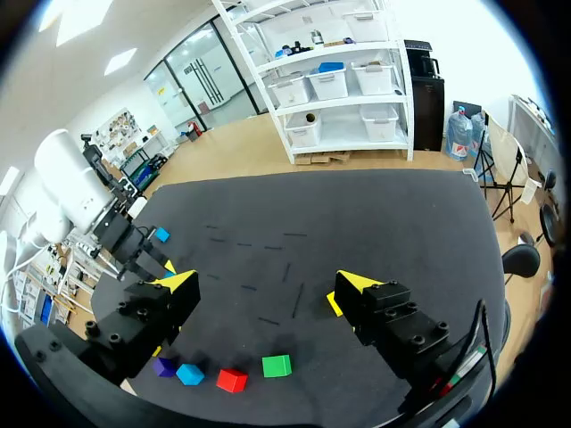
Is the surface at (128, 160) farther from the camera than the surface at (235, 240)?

Yes.

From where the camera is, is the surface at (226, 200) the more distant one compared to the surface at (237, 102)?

No.

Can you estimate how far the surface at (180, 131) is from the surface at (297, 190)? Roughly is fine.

5171 mm.

